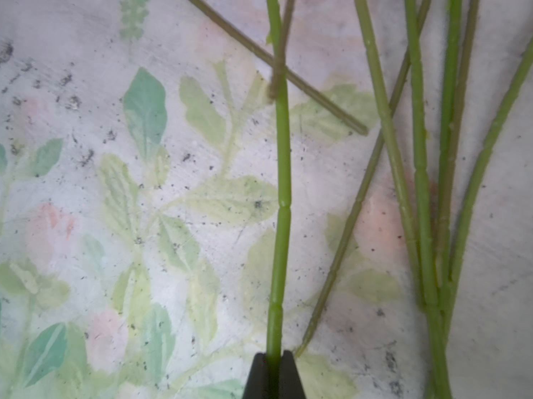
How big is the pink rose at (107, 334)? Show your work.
Physical size ≈ 3.9 cm
Endpoints: (99, 370), (113, 310)
Size in pixels = √((113 - 99)² + (370 - 310)²) = 62 px
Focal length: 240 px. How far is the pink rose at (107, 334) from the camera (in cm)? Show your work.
Depth = focal length × physical size / size in pixels = 240 × 3.9 / 62 = 15.1 cm
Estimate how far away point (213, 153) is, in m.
0.145
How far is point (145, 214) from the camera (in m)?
0.153
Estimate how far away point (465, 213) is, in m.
0.120
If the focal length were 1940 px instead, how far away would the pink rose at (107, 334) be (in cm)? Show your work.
Depth = focal length × physical size / size in pixels = 1940 × 3.9 / 62 = 122.0 cm
